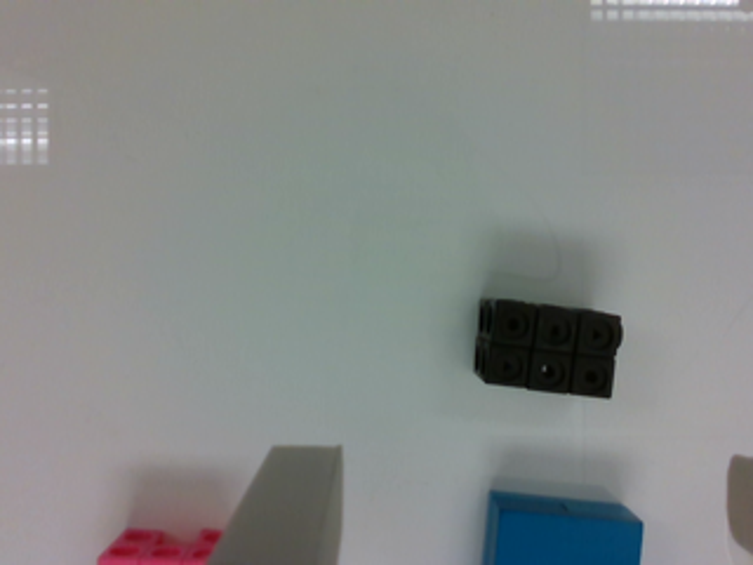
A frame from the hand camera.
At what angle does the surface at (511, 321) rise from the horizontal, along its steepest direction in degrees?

3°

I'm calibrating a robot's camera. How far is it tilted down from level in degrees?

89°

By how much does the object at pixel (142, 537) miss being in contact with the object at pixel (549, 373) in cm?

19.6 cm

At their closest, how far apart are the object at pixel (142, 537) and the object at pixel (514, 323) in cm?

19.2 cm

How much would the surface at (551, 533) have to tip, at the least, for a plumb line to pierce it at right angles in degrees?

2°

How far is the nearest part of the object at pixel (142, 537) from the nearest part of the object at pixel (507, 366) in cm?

18.1 cm

